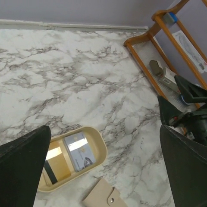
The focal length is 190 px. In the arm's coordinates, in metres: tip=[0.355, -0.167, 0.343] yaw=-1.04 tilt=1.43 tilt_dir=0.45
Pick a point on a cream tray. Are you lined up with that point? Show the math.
Cream tray: at (100, 140)
Going straight down, the gripper lands at: (32, 184)
Offset right in the picture: about 0.141 m
Offset up in the picture: about 0.113 m
Picture right, in the arm's axes = (cos(yaw), sin(yaw)) = (cos(-1.04), sin(-1.04)) = (0.506, -0.862)
Picture up, in the arm's axes = (-sin(yaw), cos(yaw)) = (0.862, 0.506)
Move = offset right * picture right + offset up * picture up = 0.141 * (0.506, -0.862) + 0.113 * (0.862, 0.506) = (0.169, -0.064) m
Target = tip + move = (0.355, -0.167) + (0.169, -0.064) = (0.524, -0.231) m
Length of the move = sqrt(0.169^2 + (-0.064)^2) = 0.181 m
Lined up (within 0.02 m)? 0.181 >= 0.02, so no
